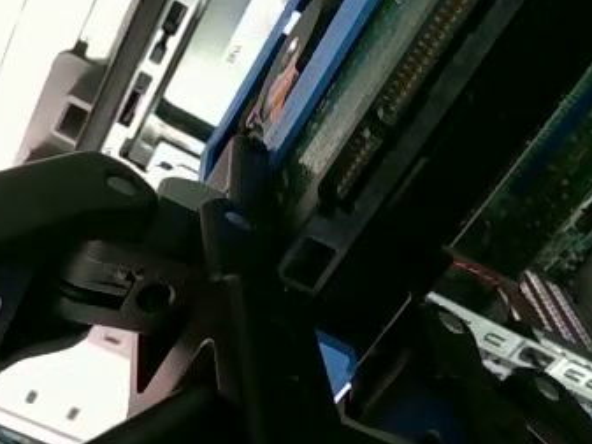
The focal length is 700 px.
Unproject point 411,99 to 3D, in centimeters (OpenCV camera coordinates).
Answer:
(1.9, -2.0, 11.6)

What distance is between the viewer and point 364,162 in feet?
0.397

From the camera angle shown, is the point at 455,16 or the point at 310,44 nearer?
the point at 455,16

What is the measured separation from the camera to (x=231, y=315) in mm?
91

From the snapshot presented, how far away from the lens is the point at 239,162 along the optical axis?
15.1cm

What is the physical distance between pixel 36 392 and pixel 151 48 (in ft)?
1.362

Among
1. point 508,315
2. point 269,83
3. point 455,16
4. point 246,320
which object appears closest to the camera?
point 246,320

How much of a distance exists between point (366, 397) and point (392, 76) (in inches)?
2.21

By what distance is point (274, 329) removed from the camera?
0.301ft

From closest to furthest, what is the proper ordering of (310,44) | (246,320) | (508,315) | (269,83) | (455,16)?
(246,320) → (455,16) → (310,44) → (269,83) → (508,315)

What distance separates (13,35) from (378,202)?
0.406 metres

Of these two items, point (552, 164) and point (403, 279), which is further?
point (552, 164)

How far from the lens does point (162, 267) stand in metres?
0.109

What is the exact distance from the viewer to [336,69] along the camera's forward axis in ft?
0.477

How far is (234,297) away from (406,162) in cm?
4.2

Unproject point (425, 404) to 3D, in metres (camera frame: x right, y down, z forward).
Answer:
(0.020, 0.028, 0.108)

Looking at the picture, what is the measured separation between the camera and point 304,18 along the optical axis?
0.618 ft

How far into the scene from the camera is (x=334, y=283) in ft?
0.417

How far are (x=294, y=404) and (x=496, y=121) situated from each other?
0.061 m

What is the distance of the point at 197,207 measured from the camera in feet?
0.406

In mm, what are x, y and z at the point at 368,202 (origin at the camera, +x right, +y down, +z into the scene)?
(12, -3, 122)

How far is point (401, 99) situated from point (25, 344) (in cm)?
7.1

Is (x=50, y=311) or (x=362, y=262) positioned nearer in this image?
(x=50, y=311)
